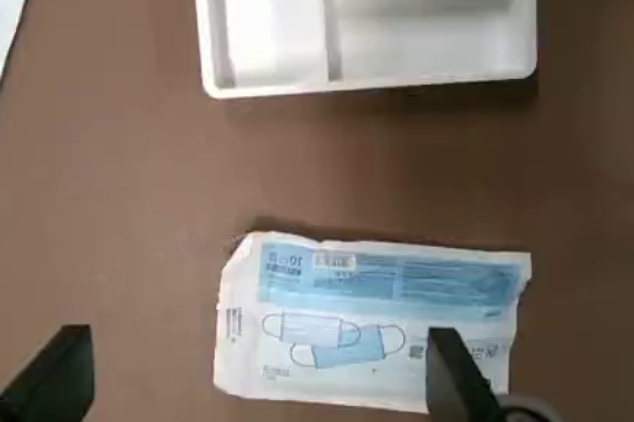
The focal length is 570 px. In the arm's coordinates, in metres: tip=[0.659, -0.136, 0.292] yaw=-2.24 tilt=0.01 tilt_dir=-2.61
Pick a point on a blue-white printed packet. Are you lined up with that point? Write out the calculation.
Blue-white printed packet: pixel (322, 321)
Where the gripper would land: (283, 167)
Gap right in the image ≈ 0.030 m
Gap up in the image ≈ -0.122 m
Image right, in the arm's axes = (cos(yaw), sin(yaw)) = (cos(-2.24), sin(-2.24)) = (-0.620, -0.784)
Image up, in the arm's axes = (-sin(yaw), cos(yaw)) = (0.784, -0.620)
Move = gap right × image right + gap up × image up = 0.030 × (-0.620, -0.784) + (-0.122) × (0.784, -0.620) = (-0.114, 0.052) m
New position = tip + move = (0.659, -0.136) + (-0.114, 0.052) = (0.545, -0.084) m
Length of the move = √((-0.114)² + 0.052²) = 0.125 m
Lined up (within 0.02 m)? 0.125 ≥ 0.02, so no
